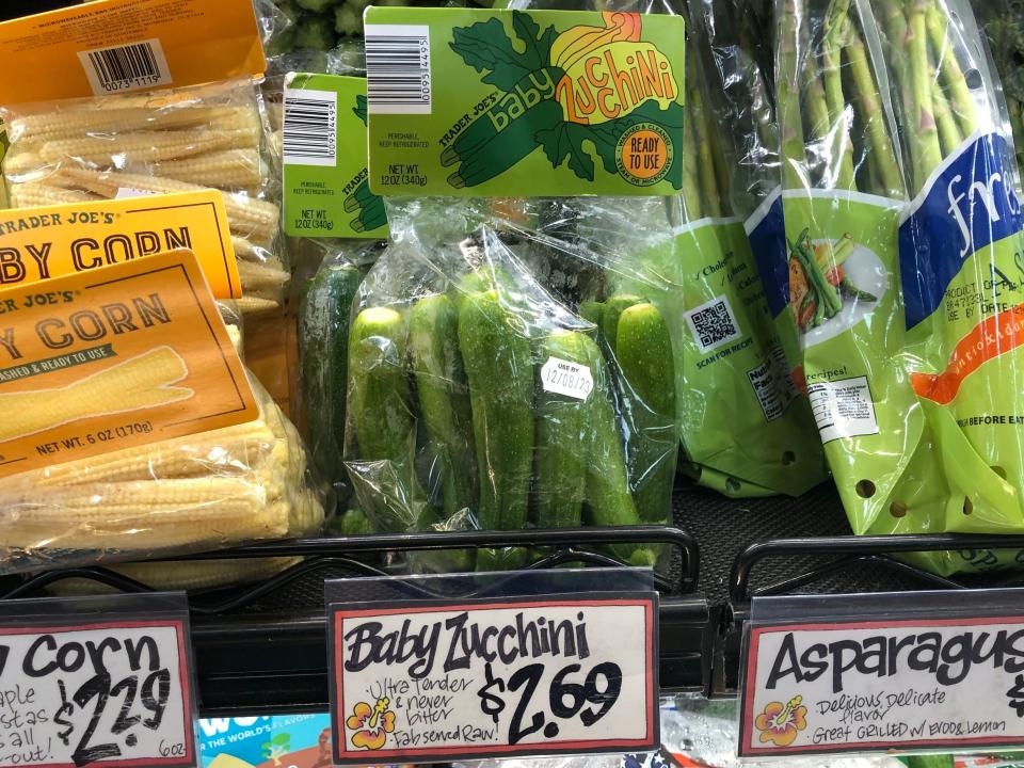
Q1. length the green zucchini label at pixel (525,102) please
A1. 13.3 cm

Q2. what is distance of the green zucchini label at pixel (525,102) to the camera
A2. 49.9 cm

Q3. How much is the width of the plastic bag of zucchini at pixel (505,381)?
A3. 15.0 cm

